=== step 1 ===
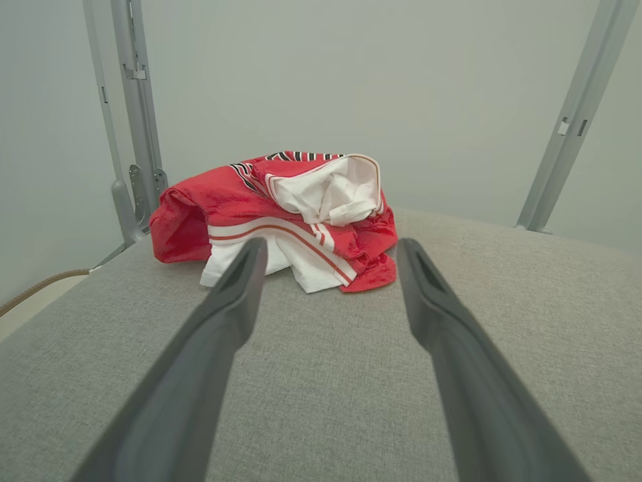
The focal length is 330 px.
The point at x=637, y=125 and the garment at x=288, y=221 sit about 751 millimeters from each other.
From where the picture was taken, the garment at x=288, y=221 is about 309 millimeters away.
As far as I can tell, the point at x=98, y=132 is 662 millimeters from the camera.
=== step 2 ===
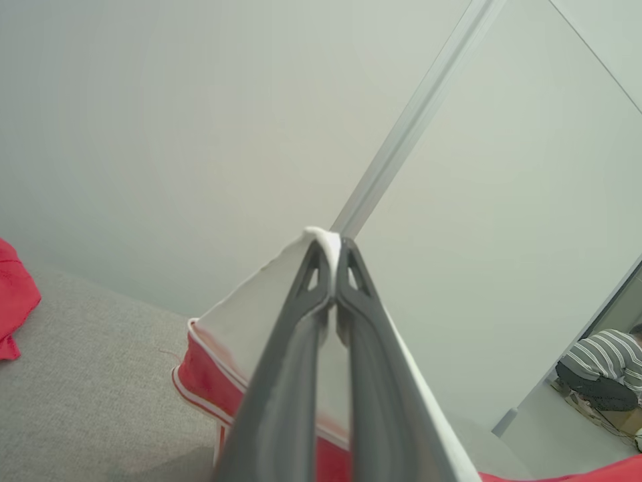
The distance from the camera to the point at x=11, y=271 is 313 millimeters.
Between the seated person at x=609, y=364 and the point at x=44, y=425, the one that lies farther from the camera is the seated person at x=609, y=364.
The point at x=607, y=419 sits 2185 millimeters from the camera.
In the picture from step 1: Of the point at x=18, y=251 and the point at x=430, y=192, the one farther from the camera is the point at x=430, y=192.
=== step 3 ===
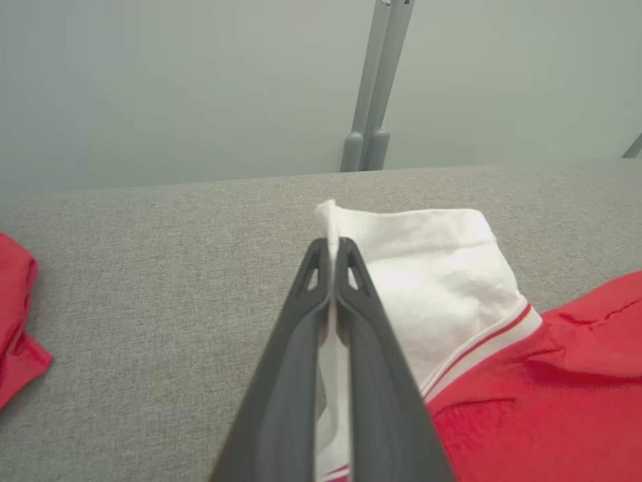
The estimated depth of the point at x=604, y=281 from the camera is 255 millimeters.
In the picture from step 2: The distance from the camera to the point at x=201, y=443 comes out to 292 millimeters.
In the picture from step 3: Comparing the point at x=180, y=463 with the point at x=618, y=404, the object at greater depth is the point at x=618, y=404.
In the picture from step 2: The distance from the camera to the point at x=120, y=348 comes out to 335 millimeters.
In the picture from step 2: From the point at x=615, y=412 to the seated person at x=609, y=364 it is 390 millimeters.
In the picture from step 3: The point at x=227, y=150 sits 578 millimeters from the camera.
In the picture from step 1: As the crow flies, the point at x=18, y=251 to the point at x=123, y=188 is 258 millimeters.
